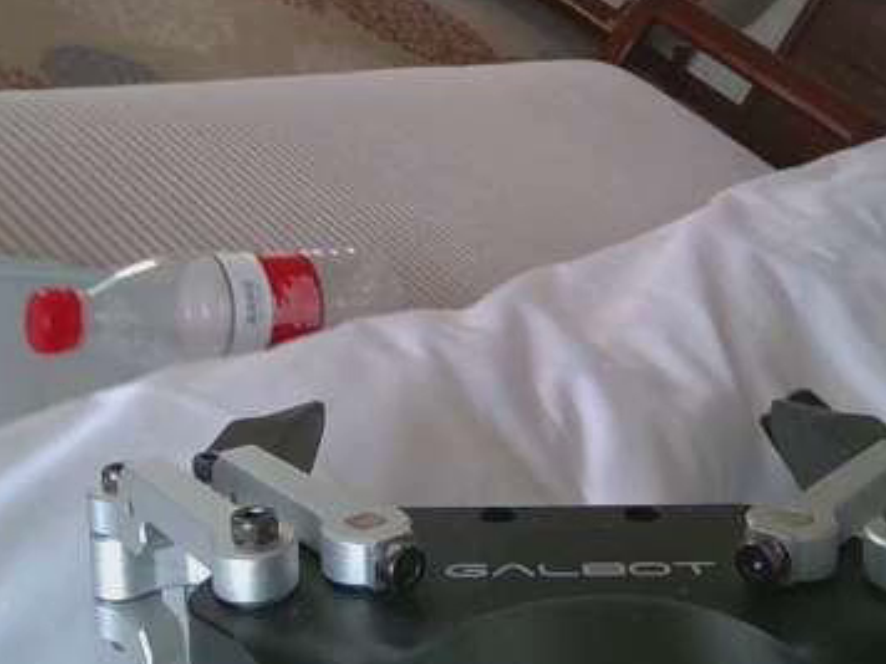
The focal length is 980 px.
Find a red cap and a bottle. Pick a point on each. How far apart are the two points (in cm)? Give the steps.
Red cap: at (53, 322), depth ≈ 45.9 cm
Bottle: at (212, 307), depth ≈ 50.1 cm
Gap across the image ≈ 6.3 cm
Depth gap = 50.1 - 45.9 = 4.2 cm
Distance = sqrt(gap across the image^2 + depth gap^2) = sqrt(6.3^2 + 4.2^2) = 7.6 cm
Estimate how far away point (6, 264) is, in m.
0.511
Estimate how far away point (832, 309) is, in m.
0.561
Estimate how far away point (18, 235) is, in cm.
56.2
